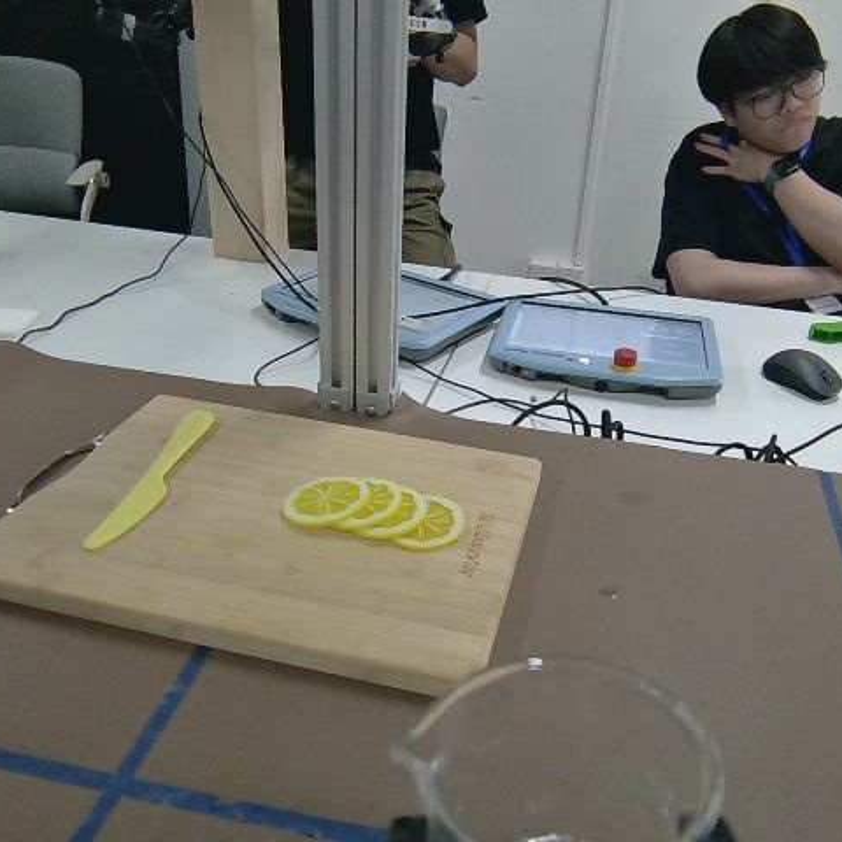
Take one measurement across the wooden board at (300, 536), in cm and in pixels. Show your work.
Actual size ≈ 32.2 cm
Endpoints: (54, 483), (508, 582)
Size in pixels = √((508 − 54)² + (582 − 483)²) = 465 px
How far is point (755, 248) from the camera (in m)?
1.51
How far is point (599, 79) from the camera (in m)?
2.32
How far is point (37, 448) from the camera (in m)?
0.63
